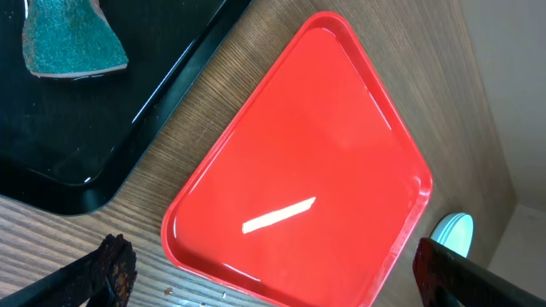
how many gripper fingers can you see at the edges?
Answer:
There are two gripper fingers in view.
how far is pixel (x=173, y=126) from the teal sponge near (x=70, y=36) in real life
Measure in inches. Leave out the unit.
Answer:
3.7
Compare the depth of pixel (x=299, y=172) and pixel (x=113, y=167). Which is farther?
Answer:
pixel (x=299, y=172)
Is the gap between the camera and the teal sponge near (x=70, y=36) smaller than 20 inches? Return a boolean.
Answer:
True
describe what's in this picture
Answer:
An empty red tray sits on a wood-grain surface next to a black tray holding a teal sponge-like object, with dark gripper tips at the lower edges.
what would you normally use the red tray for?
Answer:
holding or carrying small items
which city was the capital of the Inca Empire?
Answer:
Cusco was the capital of the Inca Empire.
